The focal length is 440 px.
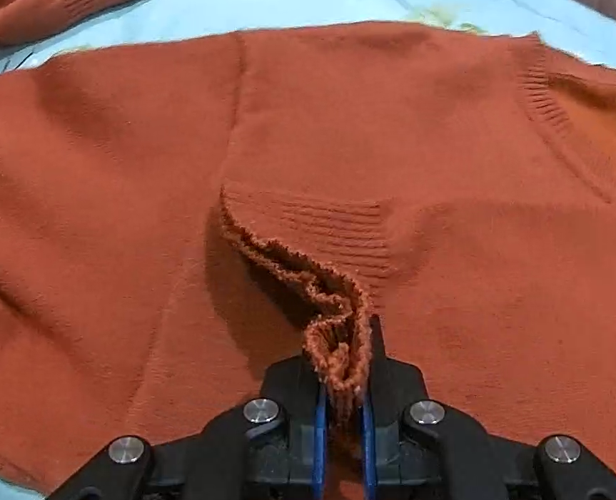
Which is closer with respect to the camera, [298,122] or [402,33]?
[298,122]

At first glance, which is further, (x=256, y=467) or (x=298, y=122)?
(x=298, y=122)

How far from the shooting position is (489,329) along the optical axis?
0.479 ft

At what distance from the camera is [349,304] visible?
0.118m

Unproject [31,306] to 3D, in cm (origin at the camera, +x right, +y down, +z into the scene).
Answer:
(-8.9, 2.0, 12.1)

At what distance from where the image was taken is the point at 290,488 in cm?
7.1

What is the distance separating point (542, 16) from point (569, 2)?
0.171 feet

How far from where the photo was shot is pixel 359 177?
0.170 meters

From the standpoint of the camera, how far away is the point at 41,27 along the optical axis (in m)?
0.177

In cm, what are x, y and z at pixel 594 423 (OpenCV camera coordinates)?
(10.5, 6.8, 13.0)

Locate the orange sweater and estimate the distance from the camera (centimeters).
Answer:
(422, 133), 18.8 centimeters

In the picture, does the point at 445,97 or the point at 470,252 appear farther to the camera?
the point at 445,97

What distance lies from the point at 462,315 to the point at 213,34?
174mm

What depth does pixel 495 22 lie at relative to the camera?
0.246 meters

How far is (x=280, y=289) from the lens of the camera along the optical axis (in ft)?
0.459

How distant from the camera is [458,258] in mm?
159

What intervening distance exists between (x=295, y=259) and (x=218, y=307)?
2.9cm

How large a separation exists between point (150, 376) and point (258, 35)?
0.158m
